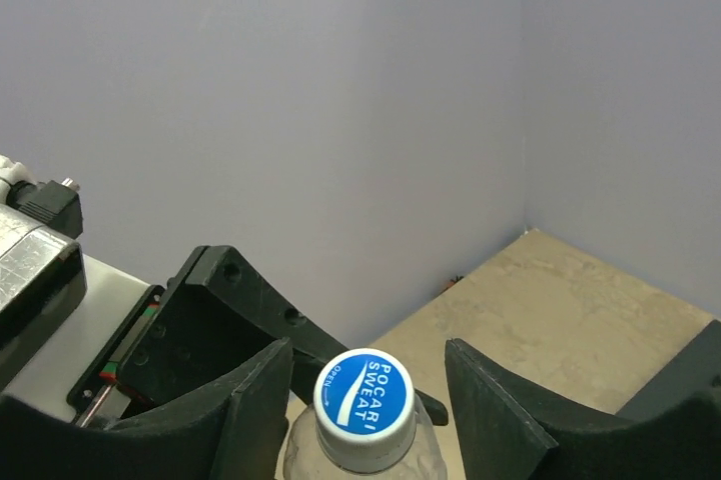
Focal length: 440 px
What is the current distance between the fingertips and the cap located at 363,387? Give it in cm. 2.0 cm
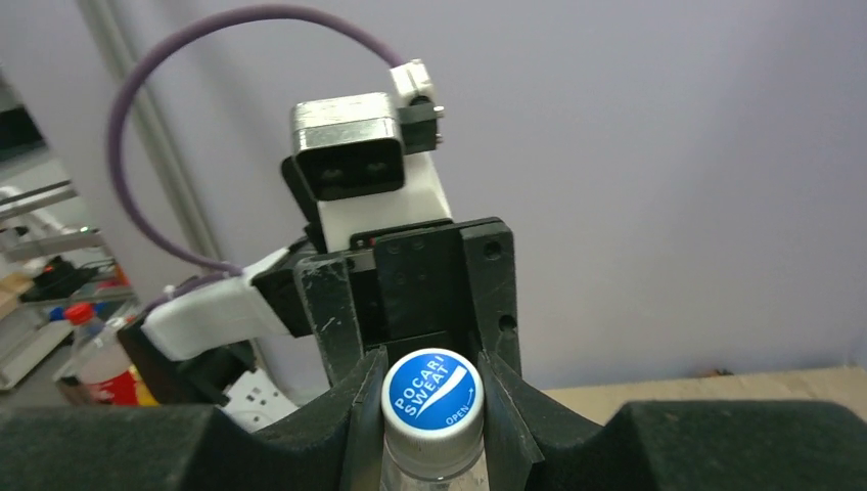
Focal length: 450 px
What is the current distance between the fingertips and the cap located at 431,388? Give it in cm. 1.9 cm
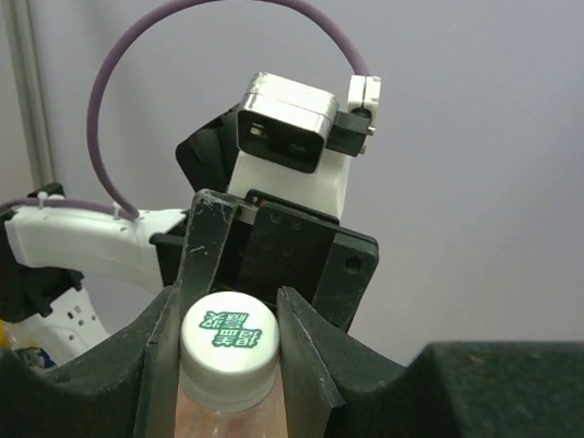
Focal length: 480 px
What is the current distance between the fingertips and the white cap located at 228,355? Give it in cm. 3.3 cm
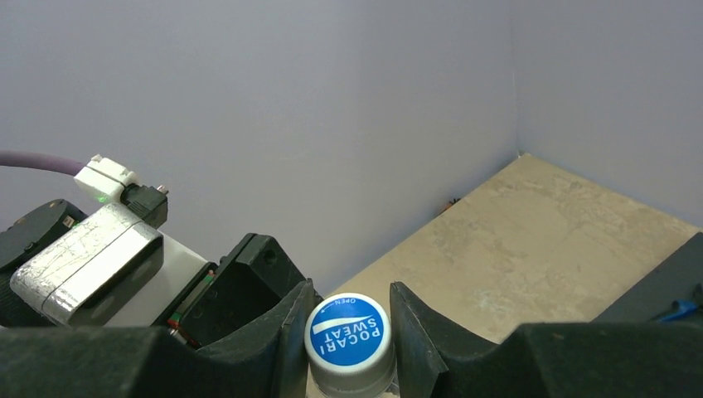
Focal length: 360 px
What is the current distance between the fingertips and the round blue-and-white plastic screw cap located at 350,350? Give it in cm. 3.7 cm
